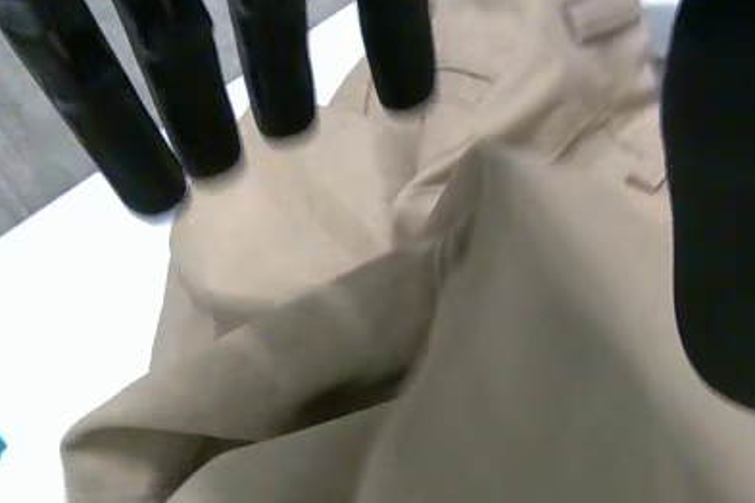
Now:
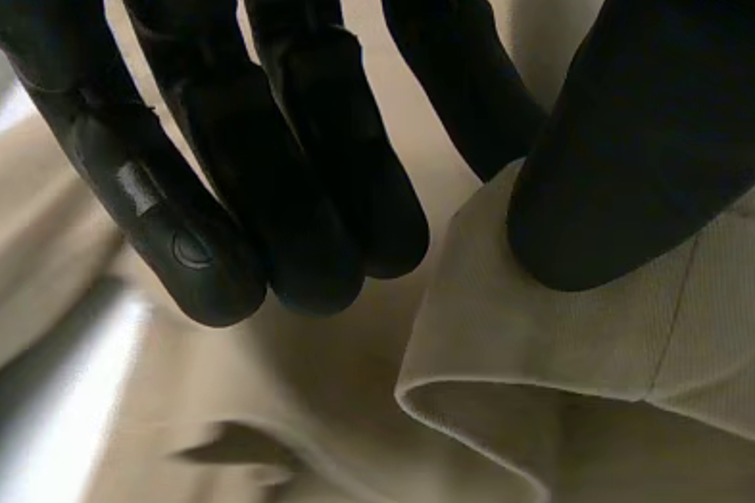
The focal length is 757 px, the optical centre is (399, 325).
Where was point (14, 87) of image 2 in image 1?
[41, 208]
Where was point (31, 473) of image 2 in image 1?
out of view
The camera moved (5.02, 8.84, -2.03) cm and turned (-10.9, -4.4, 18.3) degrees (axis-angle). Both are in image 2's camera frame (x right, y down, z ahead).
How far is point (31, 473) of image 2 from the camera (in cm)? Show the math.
Match in image 1: out of view, so can't triangulate
Depth by eye ≈ 29.3 cm
